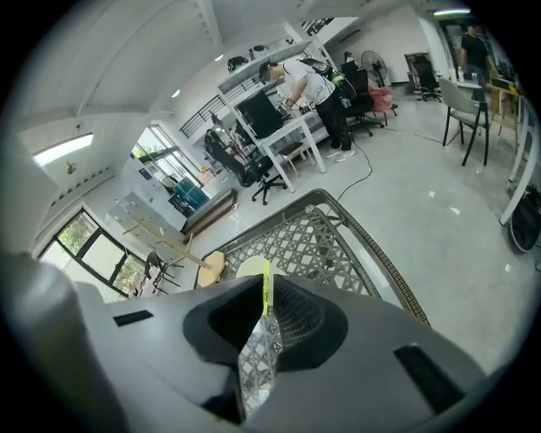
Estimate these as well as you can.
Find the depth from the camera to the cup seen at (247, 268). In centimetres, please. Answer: 26.7 centimetres.
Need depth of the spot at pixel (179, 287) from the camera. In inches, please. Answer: 67.7 inches.
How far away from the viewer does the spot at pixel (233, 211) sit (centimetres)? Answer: 240.6 centimetres.
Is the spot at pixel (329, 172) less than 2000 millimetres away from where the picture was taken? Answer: Yes.
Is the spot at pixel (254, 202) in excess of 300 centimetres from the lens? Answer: No.
